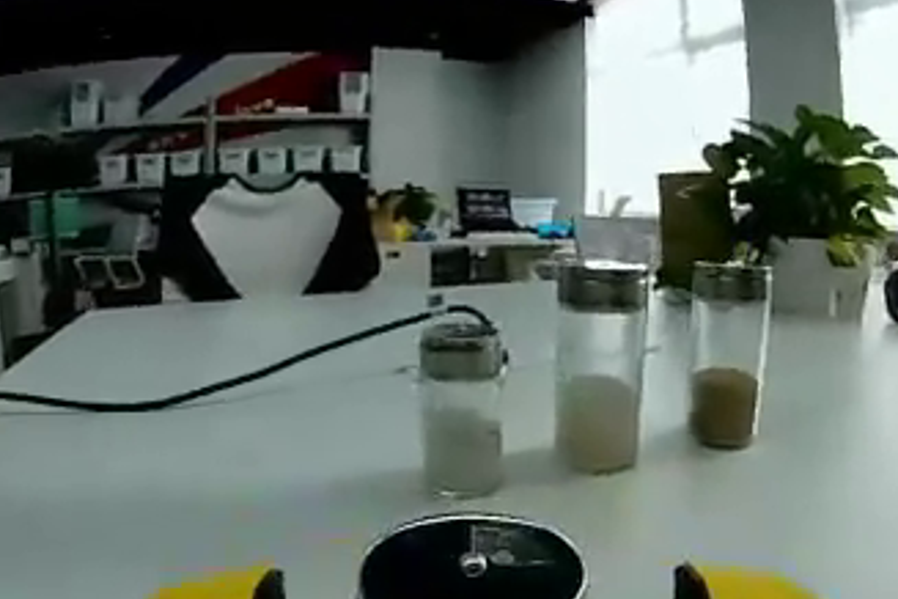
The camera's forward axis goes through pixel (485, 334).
What are the camera-frame x, y, z coordinates of the potted plant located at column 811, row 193, in m? The axes are x right, y up, z forward.
=> 0.541, 0.207, 0.836
